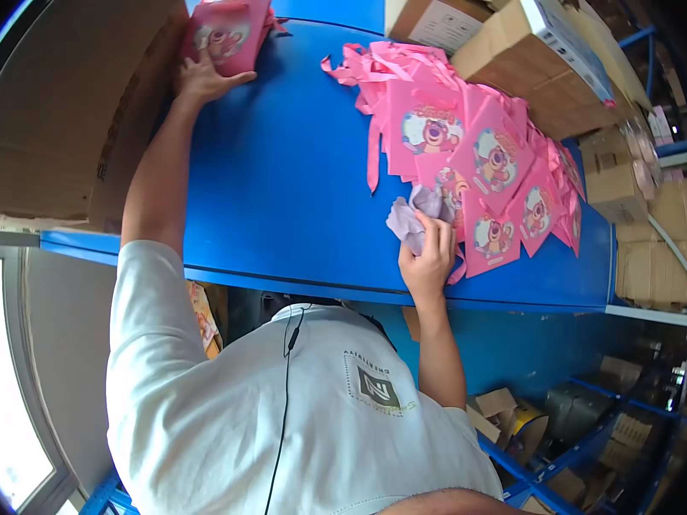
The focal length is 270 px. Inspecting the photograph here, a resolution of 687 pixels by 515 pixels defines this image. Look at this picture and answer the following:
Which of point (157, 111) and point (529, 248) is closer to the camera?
point (157, 111)

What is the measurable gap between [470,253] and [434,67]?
35.9 centimetres

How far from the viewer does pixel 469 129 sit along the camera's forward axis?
0.37 metres

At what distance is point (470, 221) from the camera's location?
448 mm

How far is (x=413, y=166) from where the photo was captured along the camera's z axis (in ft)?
1.36

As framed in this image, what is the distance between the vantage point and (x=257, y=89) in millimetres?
401

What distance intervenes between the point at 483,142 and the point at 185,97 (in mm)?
488

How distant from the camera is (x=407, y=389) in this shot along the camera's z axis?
0.963 feet

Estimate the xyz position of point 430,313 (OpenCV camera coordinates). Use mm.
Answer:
(143, 91, 410)

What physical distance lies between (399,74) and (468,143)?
0.17m

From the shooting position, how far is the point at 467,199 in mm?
431

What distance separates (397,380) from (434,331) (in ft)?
0.42

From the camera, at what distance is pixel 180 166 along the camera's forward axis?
10.86 inches

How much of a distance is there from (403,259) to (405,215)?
0.07 meters

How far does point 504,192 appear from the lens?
43.8 cm

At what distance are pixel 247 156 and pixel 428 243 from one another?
1.065ft

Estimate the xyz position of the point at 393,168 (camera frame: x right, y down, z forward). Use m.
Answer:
(0.082, -0.147, 0.415)

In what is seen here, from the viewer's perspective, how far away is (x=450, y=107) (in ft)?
1.25

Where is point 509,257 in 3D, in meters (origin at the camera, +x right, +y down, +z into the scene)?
(0.365, -0.001, 0.498)
